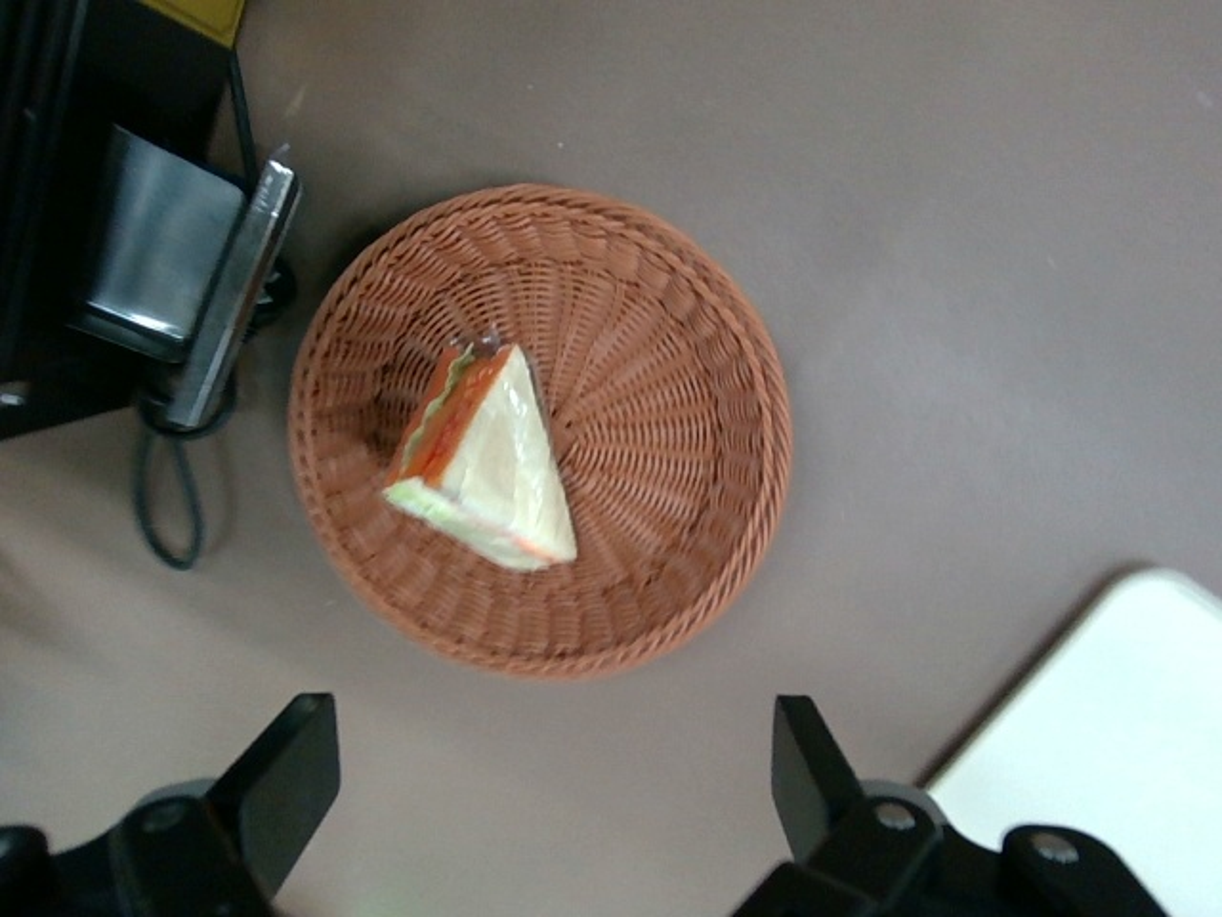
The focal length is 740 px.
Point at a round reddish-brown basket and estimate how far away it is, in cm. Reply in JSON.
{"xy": [669, 553], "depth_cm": 48.5}
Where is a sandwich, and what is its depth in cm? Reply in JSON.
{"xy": [485, 461], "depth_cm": 38.5}
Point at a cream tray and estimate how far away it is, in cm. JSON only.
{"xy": [1127, 744], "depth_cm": 51.7}
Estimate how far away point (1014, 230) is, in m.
0.434
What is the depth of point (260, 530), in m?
0.510
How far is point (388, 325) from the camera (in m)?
0.447
